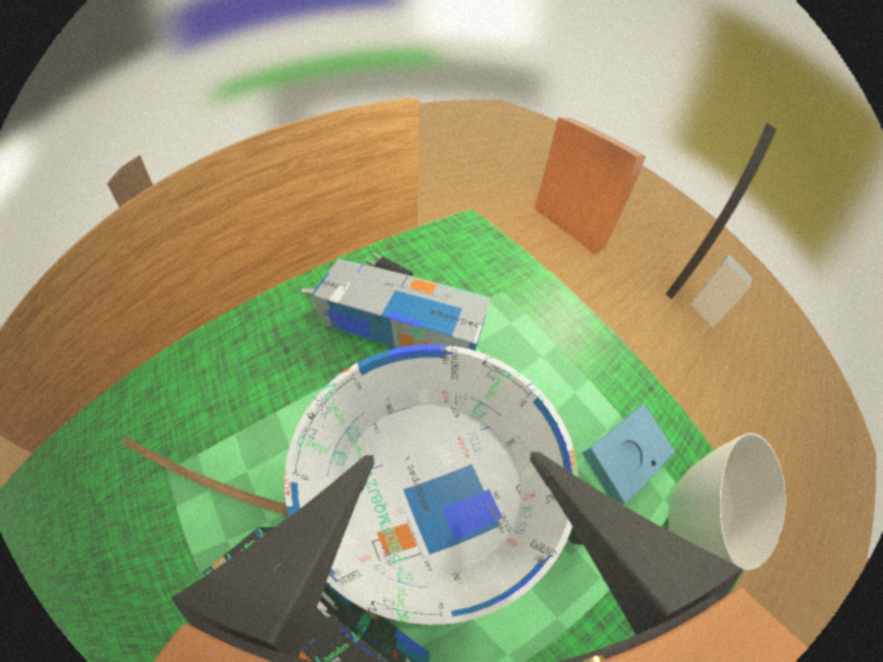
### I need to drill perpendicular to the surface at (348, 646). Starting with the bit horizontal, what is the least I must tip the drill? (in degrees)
90

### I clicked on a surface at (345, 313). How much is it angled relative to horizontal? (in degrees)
90

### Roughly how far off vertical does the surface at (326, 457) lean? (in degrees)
9

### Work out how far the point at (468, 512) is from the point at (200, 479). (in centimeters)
26.1

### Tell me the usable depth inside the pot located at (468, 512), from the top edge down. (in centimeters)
7.8

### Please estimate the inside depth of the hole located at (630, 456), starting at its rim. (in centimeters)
0.4

